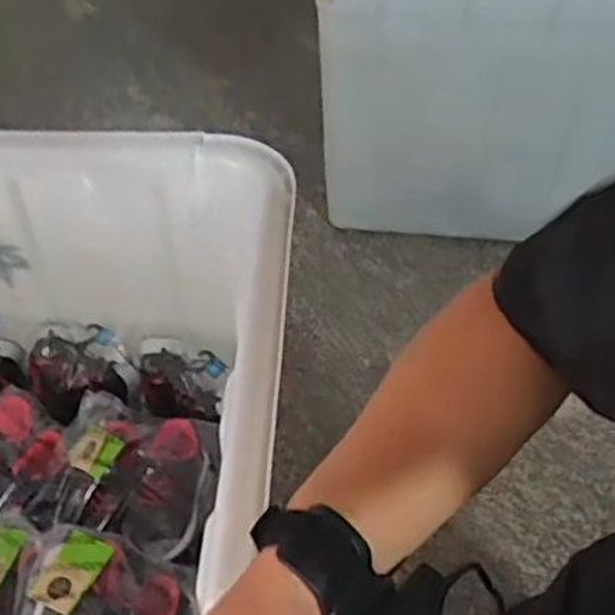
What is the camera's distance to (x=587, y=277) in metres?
0.370

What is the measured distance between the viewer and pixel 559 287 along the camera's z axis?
389 mm

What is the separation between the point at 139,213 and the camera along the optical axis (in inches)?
37.49

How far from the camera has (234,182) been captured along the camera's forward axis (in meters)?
0.908

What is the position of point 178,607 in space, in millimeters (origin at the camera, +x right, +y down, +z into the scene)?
(-136, 315, 815)

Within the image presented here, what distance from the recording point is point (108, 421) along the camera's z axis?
95.4 centimetres

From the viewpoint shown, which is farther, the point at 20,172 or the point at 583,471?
the point at 583,471

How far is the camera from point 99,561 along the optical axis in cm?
77.6

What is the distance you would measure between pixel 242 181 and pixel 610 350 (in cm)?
59.3

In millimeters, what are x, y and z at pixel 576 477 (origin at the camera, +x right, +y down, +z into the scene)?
(477, 301, 1389)

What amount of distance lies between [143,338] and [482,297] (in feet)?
2.181

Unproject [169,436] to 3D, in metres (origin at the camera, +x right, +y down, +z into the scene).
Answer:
(-0.163, 0.153, 0.924)

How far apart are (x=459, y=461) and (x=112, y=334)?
702 mm

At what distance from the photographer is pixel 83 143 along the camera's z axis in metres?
0.896

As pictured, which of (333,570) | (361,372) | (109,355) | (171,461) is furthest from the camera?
(361,372)

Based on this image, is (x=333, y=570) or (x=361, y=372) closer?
(x=333, y=570)

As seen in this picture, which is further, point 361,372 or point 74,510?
point 361,372

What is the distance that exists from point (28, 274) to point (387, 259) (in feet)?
3.236

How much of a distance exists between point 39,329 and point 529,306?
0.795m

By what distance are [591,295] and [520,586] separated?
101.5cm

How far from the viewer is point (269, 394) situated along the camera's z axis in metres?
0.660

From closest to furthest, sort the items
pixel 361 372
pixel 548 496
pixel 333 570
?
pixel 333 570 → pixel 548 496 → pixel 361 372

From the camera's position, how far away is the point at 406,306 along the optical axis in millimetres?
1709
